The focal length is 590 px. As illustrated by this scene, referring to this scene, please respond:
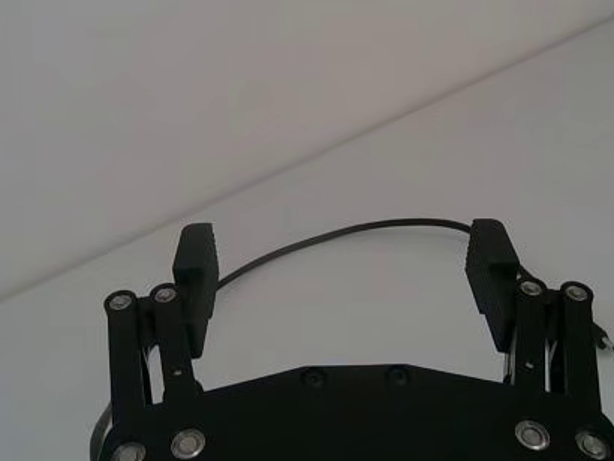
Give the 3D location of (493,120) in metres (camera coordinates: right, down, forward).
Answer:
(0.162, -0.096, 0.502)

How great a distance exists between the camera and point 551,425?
10.7 cm

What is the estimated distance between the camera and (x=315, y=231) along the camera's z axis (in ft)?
1.440

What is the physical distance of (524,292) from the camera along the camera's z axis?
148 millimetres

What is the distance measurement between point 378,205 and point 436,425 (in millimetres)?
341

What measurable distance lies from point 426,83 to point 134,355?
1.633 feet

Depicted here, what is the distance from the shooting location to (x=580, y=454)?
10.3 centimetres

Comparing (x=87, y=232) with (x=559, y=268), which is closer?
(x=559, y=268)

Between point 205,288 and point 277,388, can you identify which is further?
point 205,288

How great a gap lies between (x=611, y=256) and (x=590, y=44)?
0.350 m

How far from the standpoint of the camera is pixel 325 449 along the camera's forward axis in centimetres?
10.5

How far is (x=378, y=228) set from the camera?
420 millimetres

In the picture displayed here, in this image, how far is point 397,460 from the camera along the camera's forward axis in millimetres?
103

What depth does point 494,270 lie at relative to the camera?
0.156m

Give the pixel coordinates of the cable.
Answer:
[354, 228]

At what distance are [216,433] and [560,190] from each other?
34.6 centimetres

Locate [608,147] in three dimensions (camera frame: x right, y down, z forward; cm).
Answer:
(22.0, -6.1, 41.9)

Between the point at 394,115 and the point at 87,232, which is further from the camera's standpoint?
the point at 394,115
